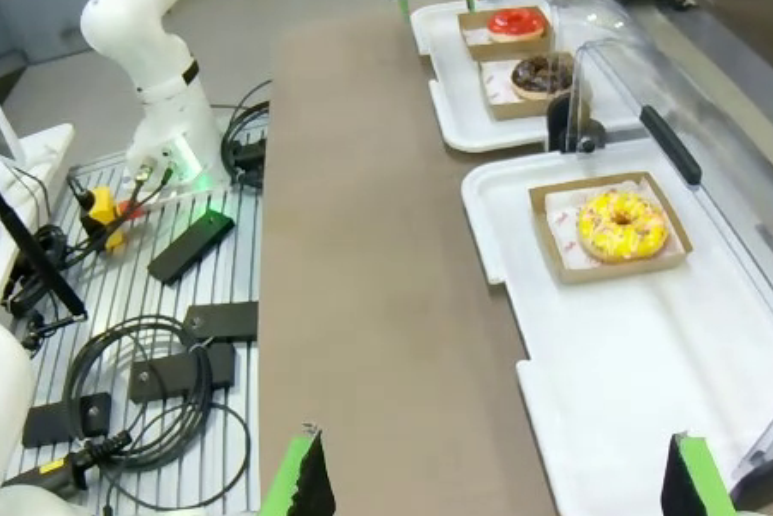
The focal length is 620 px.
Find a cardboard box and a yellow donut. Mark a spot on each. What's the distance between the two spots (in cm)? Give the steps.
Cardboard box: pixel (665, 261), depth ≈ 60.4 cm
Yellow donut: pixel (621, 228), depth ≈ 62.2 cm
Offset in the image plane ≈ 5.4 cm
Depth offset = 62.2 − 60.4 = 1.8 cm
Distance = √(offset in the image plane² + depth offset²) = √(5.4² + 1.8²) = 5.7 cm
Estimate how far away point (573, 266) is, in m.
0.628
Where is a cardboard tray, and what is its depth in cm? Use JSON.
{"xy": [475, 21], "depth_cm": 100.7}
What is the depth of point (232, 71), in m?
2.776
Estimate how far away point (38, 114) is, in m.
2.857
